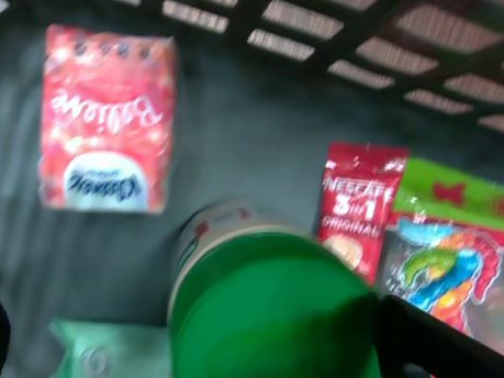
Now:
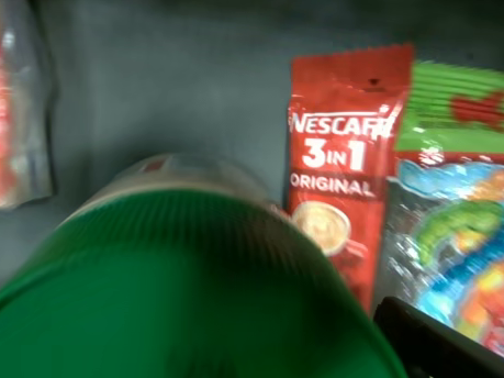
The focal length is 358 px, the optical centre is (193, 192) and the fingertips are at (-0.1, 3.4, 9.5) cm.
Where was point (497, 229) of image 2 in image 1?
[453, 268]
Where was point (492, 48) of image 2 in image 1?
[460, 156]
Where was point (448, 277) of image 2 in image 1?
[420, 295]
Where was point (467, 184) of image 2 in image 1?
[437, 237]
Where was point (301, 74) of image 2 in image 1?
[336, 152]
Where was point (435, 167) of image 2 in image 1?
[420, 225]
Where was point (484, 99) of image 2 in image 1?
[453, 186]
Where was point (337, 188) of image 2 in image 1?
[356, 229]
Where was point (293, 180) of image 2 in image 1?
[326, 220]
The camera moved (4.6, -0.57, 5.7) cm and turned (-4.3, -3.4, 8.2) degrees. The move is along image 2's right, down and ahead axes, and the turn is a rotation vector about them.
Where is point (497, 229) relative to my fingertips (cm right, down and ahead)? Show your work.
In image 1: (453, 268)
Lens distortion: small
Corrected for the turn = (453, 268) rotated by (4.3, 3.4, -8.2) degrees = (491, 203)
Parallax in y = 203 - 229 = -26 px
Pixels from centre = 203 - 192 = 11 px
Depth = (focal length · move down - pixels from centre · move ahead) / parallax = (358 · (-0.57) - 11 · 5.7) / (-26) = (-204.06 - 62.7) / (-26) = -266.76 / (-26) = 10.3 cm
Right of the camera ≈ 8.9 cm
Down from the camera ≈ 1.1 cm
From the fingertips = (right, down, depth) - fingertips = (8.9, 1.1, 10.3) - (-0.1, 3.4, 9.5) = (9.0, -2.3, 0.8) cm
Would closing now pinch that exact spot? no
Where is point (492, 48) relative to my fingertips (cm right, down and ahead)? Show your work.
In image 1: (460, 156)
Lens distortion: small
Corrected for the turn = (460, 156) rotated by (4.3, 3.4, -8.2) degrees = (488, 84)
Parallax in y = 84 - 48 = 36 px
Pixels from centre = 84 - 192 = -108 px
Depth = (focal length · move down - pixels from centre · move ahead) / parallax = (358 · (-0.57) - (-108) · 5.7) / 36 = (-204.06 - (-615.6)) / 36 = 411.54 / 36 = 11.4 cm
Right of the camera ≈ 9.7 cm
Down from the camera ≈ -4.6 cm
From the fingertips = (right, down, depth) - fingertips = (9.7, -4.6, 11.4) - (-0.1, 3.4, 9.5) = (9.8, -8.0, 1.9) cm
Would closing now pinch that exact spot? no
